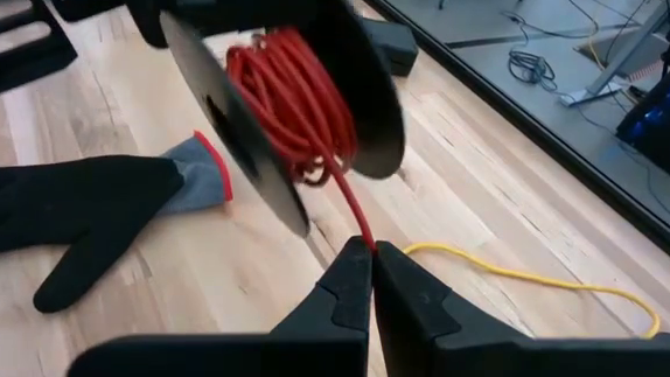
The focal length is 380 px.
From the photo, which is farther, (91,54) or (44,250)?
(91,54)

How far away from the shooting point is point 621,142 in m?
2.169

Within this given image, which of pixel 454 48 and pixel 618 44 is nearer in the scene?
pixel 454 48

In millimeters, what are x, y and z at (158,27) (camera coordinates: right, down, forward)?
(-61, -56, 130)

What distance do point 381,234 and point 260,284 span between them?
11.7cm

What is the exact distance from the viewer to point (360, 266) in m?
0.085

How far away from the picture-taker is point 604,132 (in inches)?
86.91

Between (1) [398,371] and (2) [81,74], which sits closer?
(1) [398,371]

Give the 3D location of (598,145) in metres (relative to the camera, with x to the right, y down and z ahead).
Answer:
(1.485, -0.243, 2.096)

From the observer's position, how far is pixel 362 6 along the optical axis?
667mm

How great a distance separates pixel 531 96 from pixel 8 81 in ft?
8.525

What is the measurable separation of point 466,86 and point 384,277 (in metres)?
0.539

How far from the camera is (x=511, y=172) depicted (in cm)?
44.7

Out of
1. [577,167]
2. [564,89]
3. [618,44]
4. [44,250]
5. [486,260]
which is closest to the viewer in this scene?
[44,250]

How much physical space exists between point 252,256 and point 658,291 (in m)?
0.400

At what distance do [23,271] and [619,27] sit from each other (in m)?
4.349

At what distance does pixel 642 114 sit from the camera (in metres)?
2.138

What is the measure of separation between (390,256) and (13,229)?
0.285 meters

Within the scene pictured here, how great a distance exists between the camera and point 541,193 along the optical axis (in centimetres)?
43.3

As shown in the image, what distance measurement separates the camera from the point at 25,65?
13.1cm

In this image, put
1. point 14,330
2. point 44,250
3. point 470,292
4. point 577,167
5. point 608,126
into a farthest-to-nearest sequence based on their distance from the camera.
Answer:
point 608,126, point 577,167, point 470,292, point 44,250, point 14,330

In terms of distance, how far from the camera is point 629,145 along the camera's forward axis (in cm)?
217.7

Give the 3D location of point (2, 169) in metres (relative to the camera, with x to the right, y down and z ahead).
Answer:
(-0.254, -0.014, 0.288)
